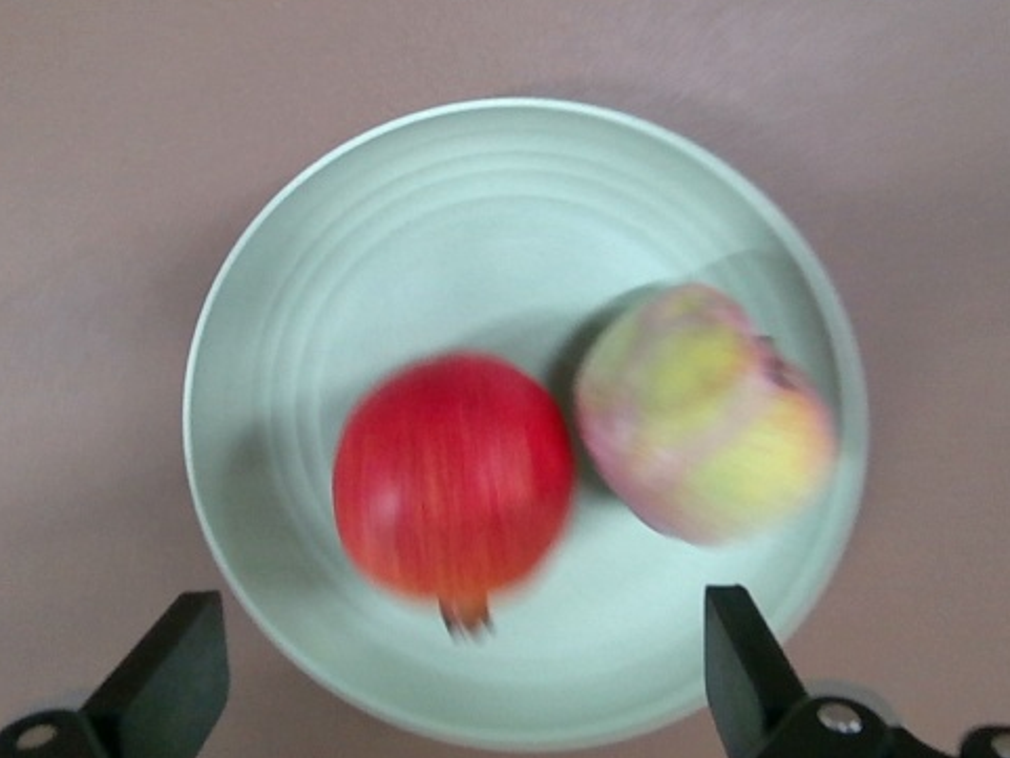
<question>If air were blown at the peach from the photo's middle outward, which way would the peach be pushed, right or left?</question>
<answer>right</answer>
<question>Should a centred tool travel towards or away from the left side of the frame to grab the peach?</question>
<answer>away from</answer>
